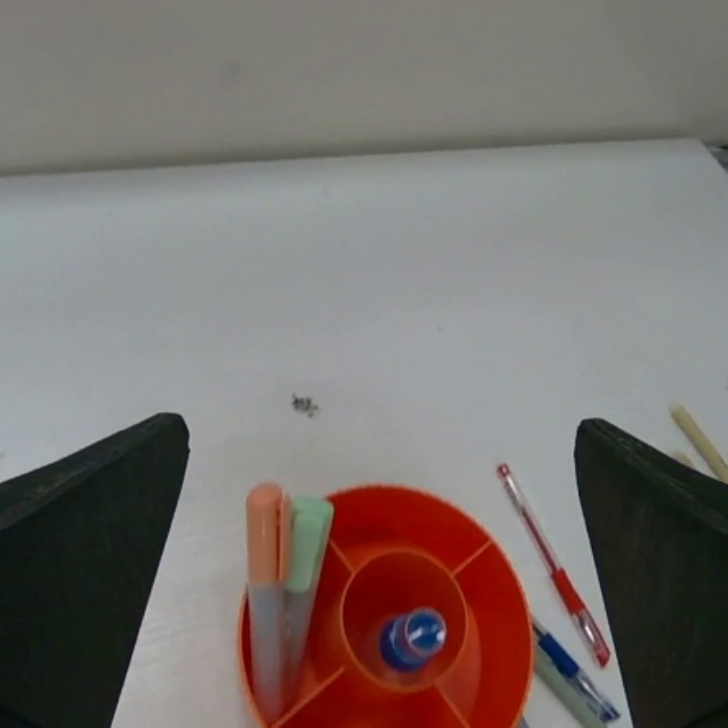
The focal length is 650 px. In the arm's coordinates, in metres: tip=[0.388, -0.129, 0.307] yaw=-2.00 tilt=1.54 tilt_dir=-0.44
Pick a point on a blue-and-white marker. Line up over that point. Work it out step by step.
Blue-and-white marker: pixel (411, 640)
Where the gripper would land: (283, 635)
Gap right in the picture ~ 0.047 m
Gap up in the picture ~ -0.013 m
Picture right, in the arm's axes = (cos(yaw), sin(yaw)) = (cos(-2.00), sin(-2.00)) = (-0.416, -0.909)
Picture up, in the arm's axes = (-sin(yaw), cos(yaw)) = (0.909, -0.416)
Move = gap right * picture right + gap up * picture up = 0.047 * (-0.416, -0.909) + (-0.013) * (0.909, -0.416) = (-0.031, -0.037) m
Goal = tip + move = (0.388, -0.129) + (-0.031, -0.037) = (0.357, -0.166) m
Distance to move = sqrt((-0.031)**2 + (-0.037)**2) = 0.048 m
Lined up to begin with (within 0.02 m)? 0.048 >= 0.02, so no
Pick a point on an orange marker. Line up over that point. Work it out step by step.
Orange marker: pixel (265, 592)
Where the gripper would land: (283, 635)
Gap right in the picture ~ -0.011 m
Gap up in the picture ~ 0.015 m
Picture right, in the arm's axes = (cos(yaw), sin(yaw)) = (cos(-2.00), sin(-2.00)) = (-0.416, -0.909)
Picture up, in the arm's axes = (-sin(yaw), cos(yaw)) = (0.909, -0.416)
Move = gap right * picture right + gap up * picture up = -0.011 * (-0.416, -0.909) + 0.015 * (0.909, -0.416) = (0.018, 0.004) m
Goal = tip + move = (0.388, -0.129) + (0.018, 0.004) = (0.406, -0.125) m
Distance to move = sqrt(0.018**2 + 0.004**2) = 0.018 m
Lined up to begin with (within 0.02 m)? 0.018 < 0.02, so yes
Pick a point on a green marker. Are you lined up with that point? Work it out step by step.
Green marker: pixel (306, 567)
Where the gripper would land: (283, 635)
Gap right in the picture ~ 0.007 m
Gap up in the picture ~ 0.030 m
Picture right, in the arm's axes = (cos(yaw), sin(yaw)) = (cos(-2.00), sin(-2.00)) = (-0.416, -0.909)
Picture up, in the arm's axes = (-sin(yaw), cos(yaw)) = (0.909, -0.416)
Move = gap right * picture right + gap up * picture up = 0.007 * (-0.416, -0.909) + 0.030 * (0.909, -0.416) = (0.024, -0.019) m
Goal = tip + move = (0.388, -0.129) + (0.024, -0.019) = (0.412, -0.148) m
Distance to move = sqrt(0.024**2 + (-0.019)**2) = 0.031 m
Lined up (within 0.02 m)? 0.031 >= 0.02, so no
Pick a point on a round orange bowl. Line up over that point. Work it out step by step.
Round orange bowl: pixel (460, 529)
Where the gripper would land: (283, 635)
Gap right in the picture ~ 0.092 m
Gap up in the picture ~ 0.062 m
Picture right, in the arm's axes = (cos(yaw), sin(yaw)) = (cos(-2.00), sin(-2.00)) = (-0.416, -0.909)
Picture up, in the arm's axes = (-sin(yaw), cos(yaw)) = (0.909, -0.416)
Move = gap right * picture right + gap up * picture up = 0.092 * (-0.416, -0.909) + 0.062 * (0.909, -0.416) = (0.018, -0.109) m
Goal = tip + move = (0.388, -0.129) + (0.018, -0.109) = (0.406, -0.238) m
Distance to move = sqrt(0.018**2 + (-0.109)**2) = 0.110 m
Lined up to begin with (within 0.02 m)? 0.110 >= 0.02, so no
